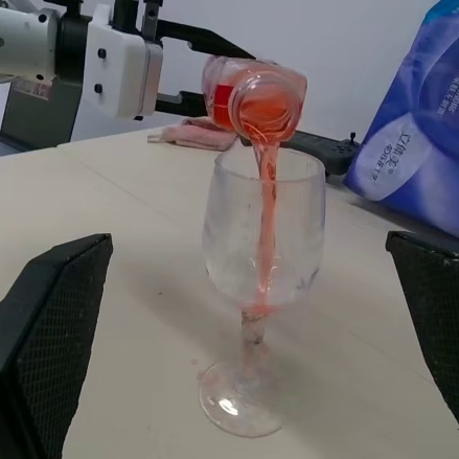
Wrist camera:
Is the bottle small enough across to fit a 30 millimeters opening? Format: JSON
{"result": false}
